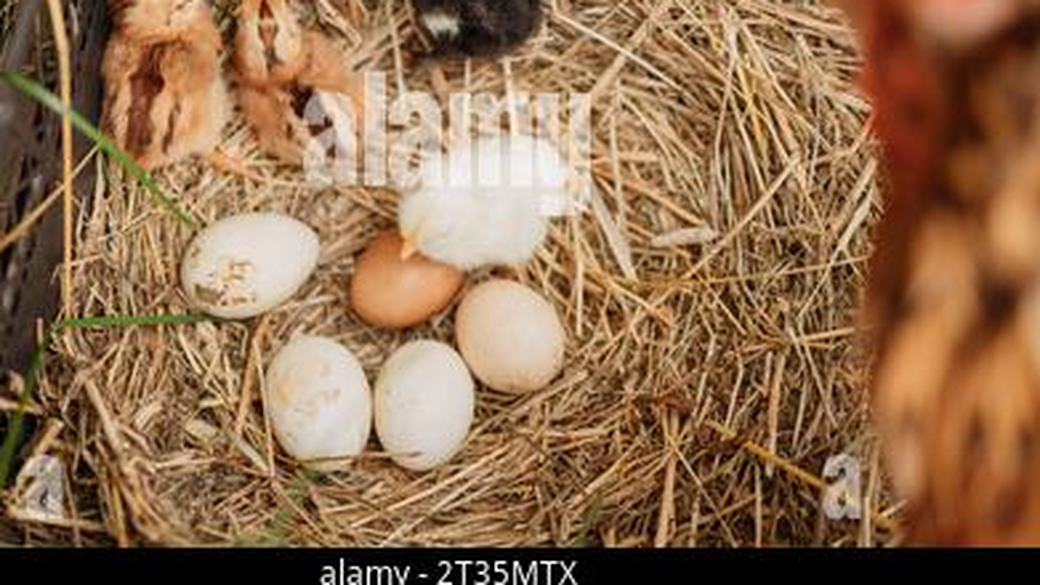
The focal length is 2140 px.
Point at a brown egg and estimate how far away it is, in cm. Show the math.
Location: (400, 285)
Edges: (352, 280), (456, 293)
Span in pixels = √((456 - 352)² + (293 - 280)²) = 105 px
Real span ≈ 4.5 cm
Distance = focal length × real span / span in pixels = 2140 × 4.5 / 105 = 91.7 cm
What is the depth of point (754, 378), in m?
0.914
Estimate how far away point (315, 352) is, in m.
0.890
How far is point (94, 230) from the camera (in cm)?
91.5
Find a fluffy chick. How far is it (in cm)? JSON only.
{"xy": [163, 65], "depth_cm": 90.7}
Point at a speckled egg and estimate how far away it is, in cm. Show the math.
Location: (317, 402)
Edges: (299, 336), (336, 469)
Span in pixels = √((336 - 299)² + (469 - 336)²) = 138 px
Real span ≈ 5.7 cm
Distance = focal length × real span / span in pixels = 2140 × 5.7 / 138 = 88.4 cm
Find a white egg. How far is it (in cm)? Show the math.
Location: (248, 264)
Edges: (184, 285), (317, 240)
Span in pixels = √((317 - 184)² + (285 - 240)²) = 140 px
Real span ≈ 5.9 cm
Distance = focal length × real span / span in pixels = 2140 × 5.9 / 140 = 90.2 cm
